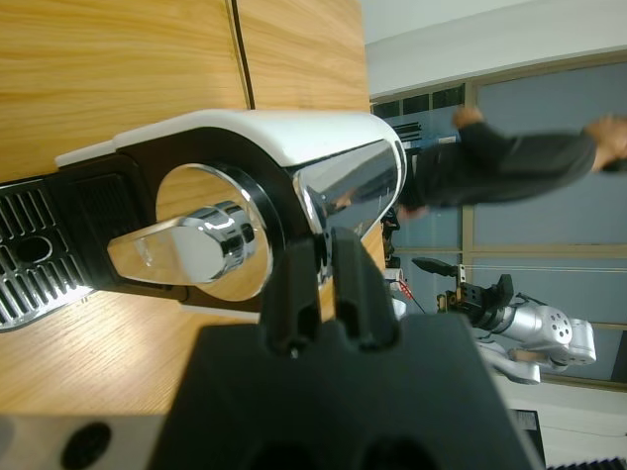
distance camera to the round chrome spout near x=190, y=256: 11.6 centimeters
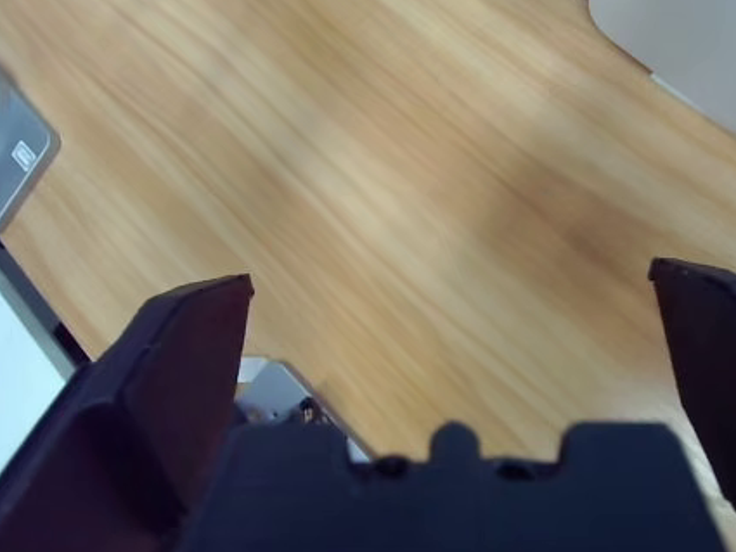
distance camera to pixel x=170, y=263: 38.7 centimeters
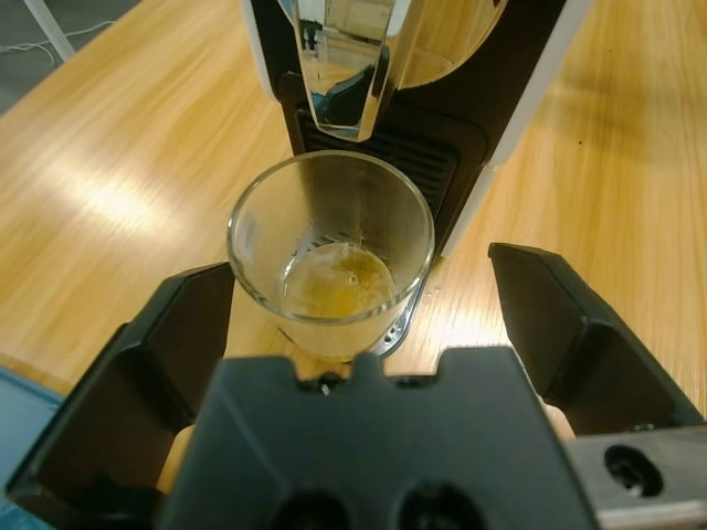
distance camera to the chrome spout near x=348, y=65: 8.3 centimeters
